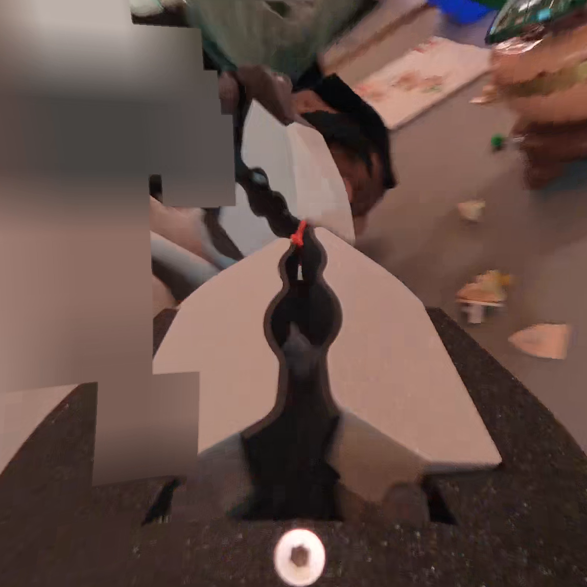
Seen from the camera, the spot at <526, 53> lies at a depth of 18.5 centimetres.
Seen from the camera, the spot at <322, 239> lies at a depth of 11.9 centimetres.
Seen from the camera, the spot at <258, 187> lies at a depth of 19.4 centimetres.
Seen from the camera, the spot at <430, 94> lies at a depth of 39.5 centimetres.
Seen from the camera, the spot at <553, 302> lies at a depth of 17.4 centimetres.
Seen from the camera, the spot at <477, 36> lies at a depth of 43.9 centimetres.
